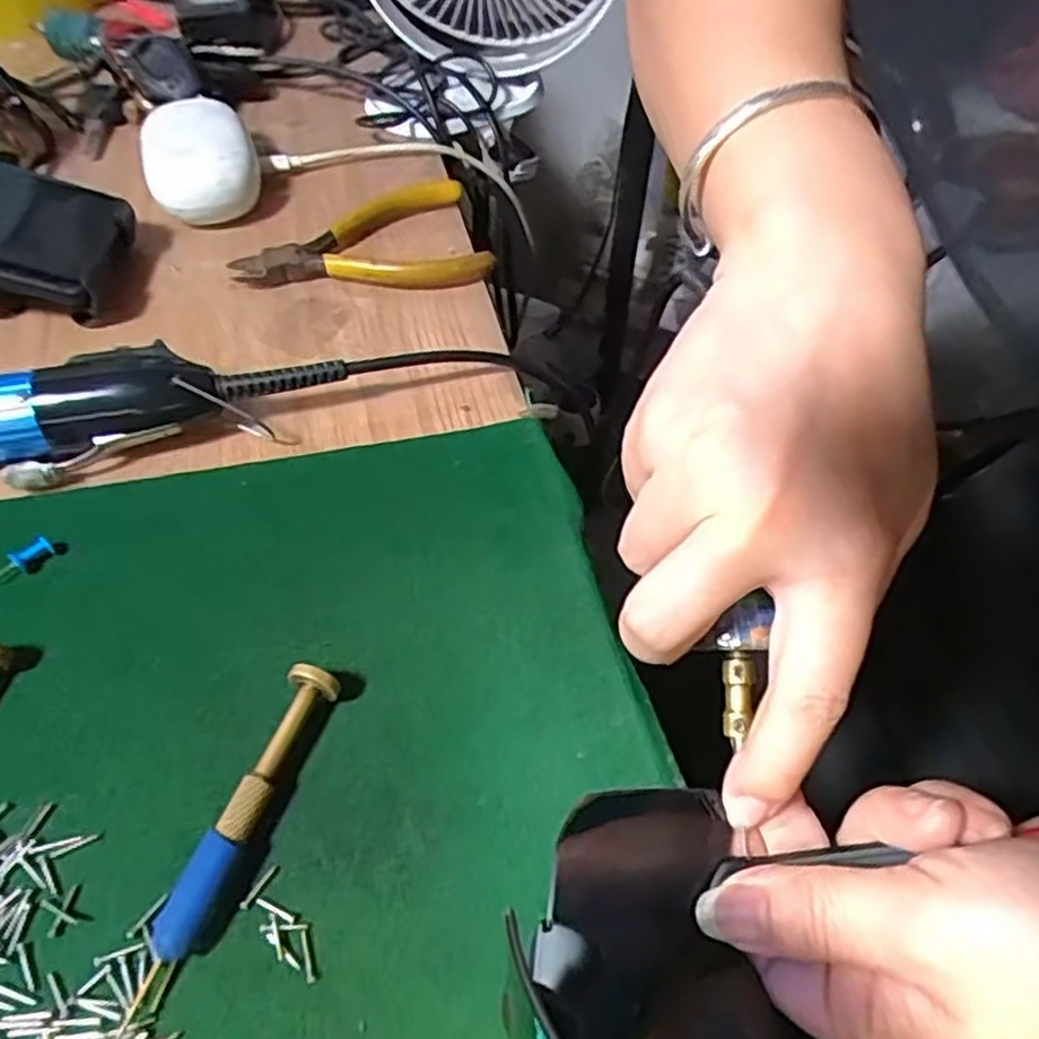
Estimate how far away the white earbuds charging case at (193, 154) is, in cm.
41.0
